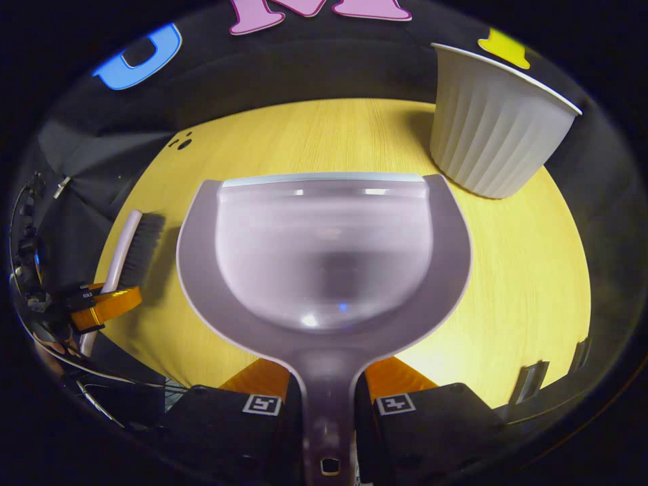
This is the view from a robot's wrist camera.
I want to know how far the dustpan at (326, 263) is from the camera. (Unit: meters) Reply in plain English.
The dustpan at (326, 263) has a depth from the camera of 0.160 m.

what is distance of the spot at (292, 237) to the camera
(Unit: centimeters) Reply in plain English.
The distance between the lens and the spot at (292, 237) is 16.6 cm.

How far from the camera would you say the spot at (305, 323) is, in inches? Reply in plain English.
Measured from the camera, the spot at (305, 323) is 5.6 in away.

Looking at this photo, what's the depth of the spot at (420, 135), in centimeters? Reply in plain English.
Relative to the camera, the spot at (420, 135) sits at a depth of 34.2 cm.

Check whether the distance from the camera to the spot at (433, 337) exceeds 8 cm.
yep

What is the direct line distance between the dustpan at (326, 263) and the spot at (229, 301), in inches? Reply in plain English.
Taking depth into account, the dustpan at (326, 263) and the spot at (229, 301) are 3.1 in apart.

